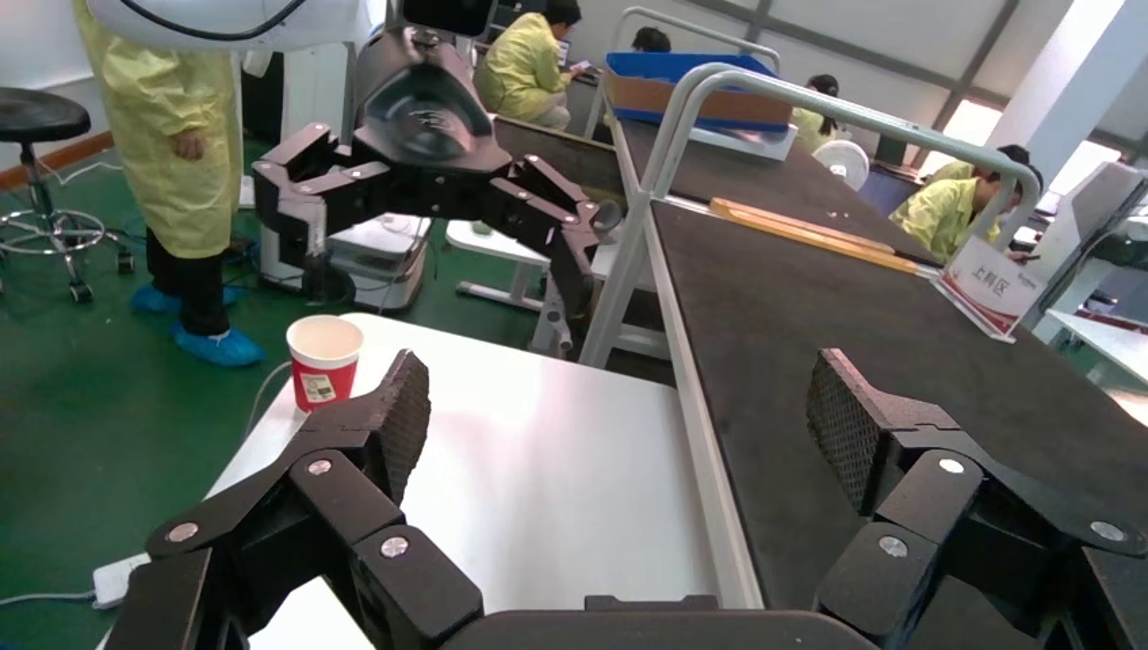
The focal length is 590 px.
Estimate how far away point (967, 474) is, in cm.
9.5
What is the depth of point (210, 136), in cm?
143.3
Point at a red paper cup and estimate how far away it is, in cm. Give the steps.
Location: (324, 337)
Opposite edges: (293, 366), (357, 356)
Size in the image = sqrt((357 - 293)^2 + (366 - 356)^2) = 65 px
True size ≈ 6.8 cm
Depth = focal length * true size / size in the image = 590 * 6.8 / 65 = 61.7 cm
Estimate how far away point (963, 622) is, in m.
0.373
